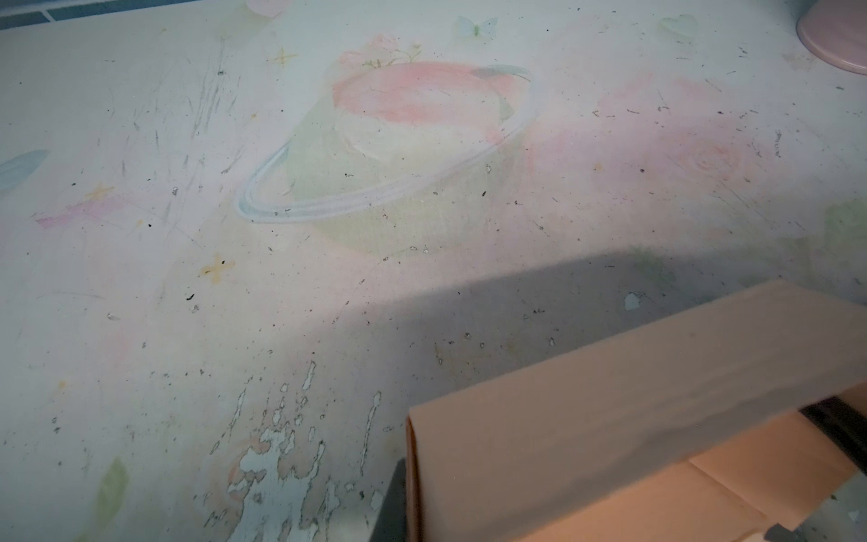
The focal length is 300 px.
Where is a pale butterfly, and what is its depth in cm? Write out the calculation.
Pixel: (468, 30)
Edges: (457, 26), (495, 28)
Span in the image = √((495 - 457)² + (28 - 26)²) = 38 px
Real span ≈ 3.9 cm
Depth = focal length · real span / span in the image = 300 · 3.9 / 38 = 30.8 cm
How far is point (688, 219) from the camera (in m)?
0.222
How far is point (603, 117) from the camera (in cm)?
26.1
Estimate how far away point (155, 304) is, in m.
0.217
